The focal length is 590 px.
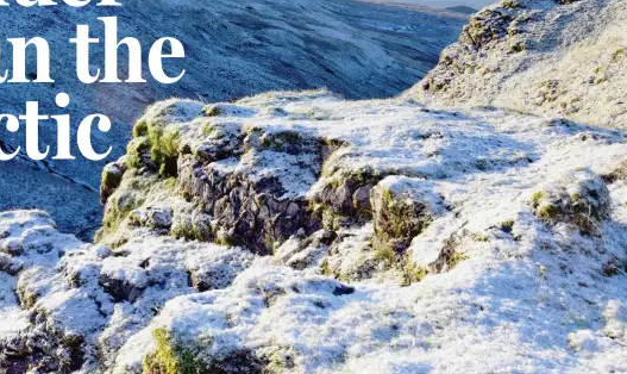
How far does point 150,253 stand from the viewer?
18.8m

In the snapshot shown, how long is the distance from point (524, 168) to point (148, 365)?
1223 centimetres

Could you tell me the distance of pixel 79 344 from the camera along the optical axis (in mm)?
14945

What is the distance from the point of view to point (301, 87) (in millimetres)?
70438

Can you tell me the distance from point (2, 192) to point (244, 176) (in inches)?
1044

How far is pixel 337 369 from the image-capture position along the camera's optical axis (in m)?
9.08

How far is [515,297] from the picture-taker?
10.9 meters

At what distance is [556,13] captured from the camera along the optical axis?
42.5 meters

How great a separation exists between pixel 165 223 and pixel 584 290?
1437cm

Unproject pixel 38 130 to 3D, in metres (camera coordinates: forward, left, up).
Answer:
(46.81, 22.05, 4.53)

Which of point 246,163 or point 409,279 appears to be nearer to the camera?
point 409,279

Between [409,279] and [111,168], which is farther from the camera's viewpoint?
[111,168]

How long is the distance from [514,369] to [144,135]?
21002 mm

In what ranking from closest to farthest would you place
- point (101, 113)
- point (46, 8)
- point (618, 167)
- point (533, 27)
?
point (618, 167) → point (533, 27) → point (101, 113) → point (46, 8)

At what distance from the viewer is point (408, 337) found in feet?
32.5

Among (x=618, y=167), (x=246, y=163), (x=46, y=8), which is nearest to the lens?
(x=618, y=167)

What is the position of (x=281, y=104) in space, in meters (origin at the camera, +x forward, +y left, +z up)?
(27.94, 1.53, 3.92)

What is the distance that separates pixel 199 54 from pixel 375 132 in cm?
5375

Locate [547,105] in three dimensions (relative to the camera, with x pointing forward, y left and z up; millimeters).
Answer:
(33650, -13146, 4590)

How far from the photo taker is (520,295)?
1093cm

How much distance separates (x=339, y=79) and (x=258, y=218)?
59732 mm

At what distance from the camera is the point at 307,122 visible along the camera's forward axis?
2276 centimetres

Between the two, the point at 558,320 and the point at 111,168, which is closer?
the point at 558,320
